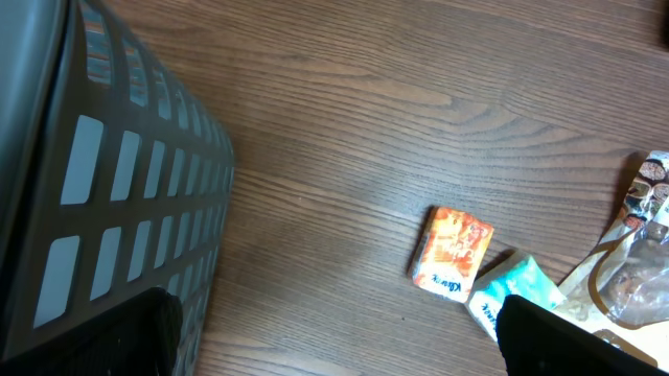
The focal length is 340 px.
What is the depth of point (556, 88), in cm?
33.1
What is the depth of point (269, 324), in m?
0.336
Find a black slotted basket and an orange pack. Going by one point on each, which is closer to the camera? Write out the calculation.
Black slotted basket: pixel (117, 175), depth ≈ 12.1 cm
Orange pack: pixel (458, 235), depth ≈ 30.5 cm
Depths: 12.1 < 30.5
Answer: black slotted basket
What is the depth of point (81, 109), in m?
0.094
